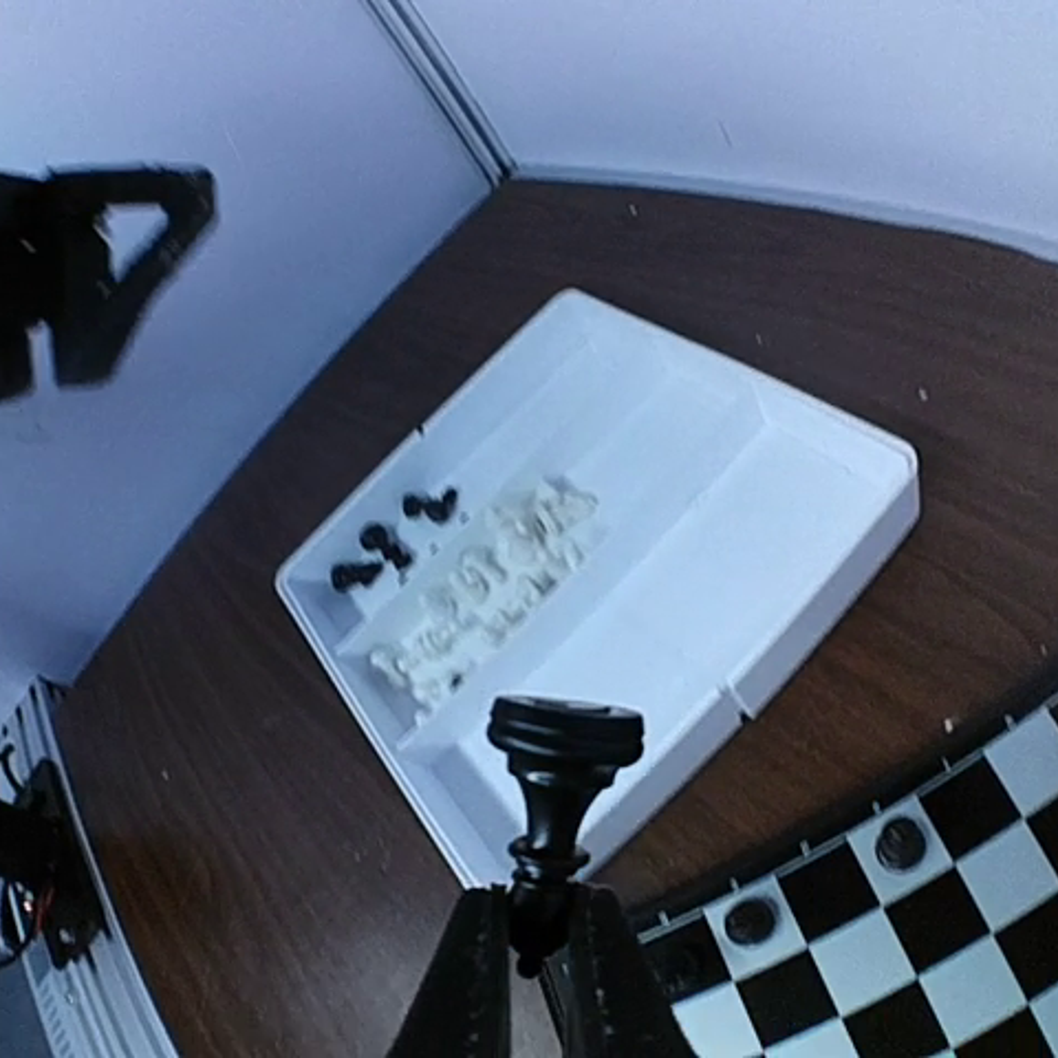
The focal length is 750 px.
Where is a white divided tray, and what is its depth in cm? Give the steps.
Location: (673, 519)
Edges: (388, 763), (779, 384)
Apparent size = √((779 - 388)² + (763 - 384)²) = 545 px
Real size ≈ 27.1 cm
Distance = focal length · real size / apparent size = 750 · 27.1 / 545 = 37.3 cm
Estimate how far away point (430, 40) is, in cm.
63.6
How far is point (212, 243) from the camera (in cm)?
60.5
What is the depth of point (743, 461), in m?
0.387
